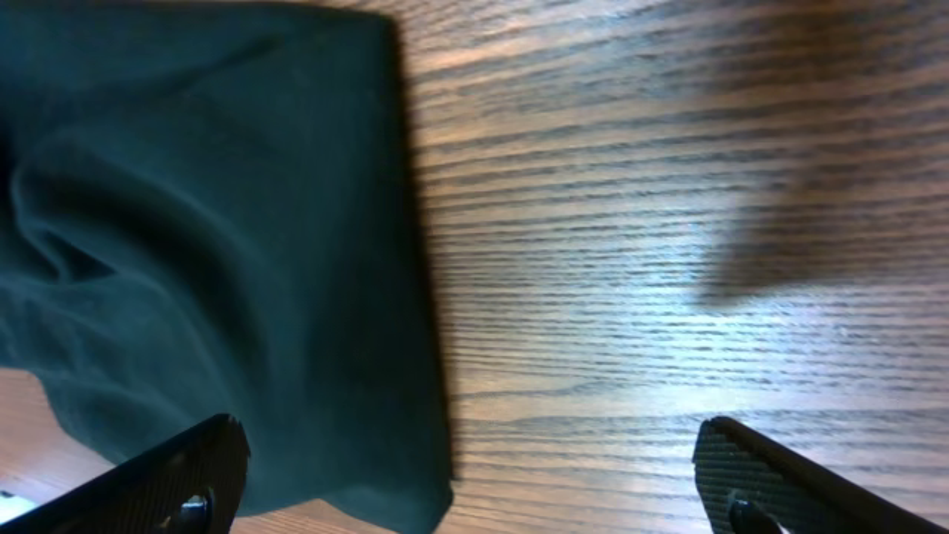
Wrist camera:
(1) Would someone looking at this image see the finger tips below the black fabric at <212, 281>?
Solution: Yes.
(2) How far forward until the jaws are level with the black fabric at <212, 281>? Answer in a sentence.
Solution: Moving straight along its axis, the tool tip reaches the level of the black fabric at <212, 281> after 2.7 inches.
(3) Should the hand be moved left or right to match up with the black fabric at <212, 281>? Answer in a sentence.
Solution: To grasp the black fabric at <212, 281>, the jaws have to slide left.
